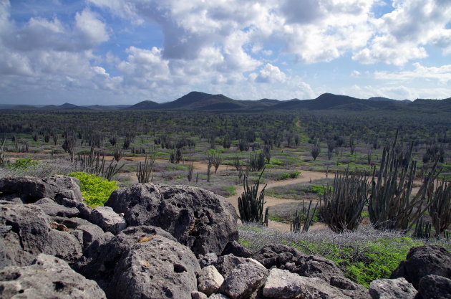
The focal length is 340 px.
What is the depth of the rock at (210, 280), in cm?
332.8
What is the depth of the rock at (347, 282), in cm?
355.9
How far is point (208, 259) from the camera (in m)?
4.13
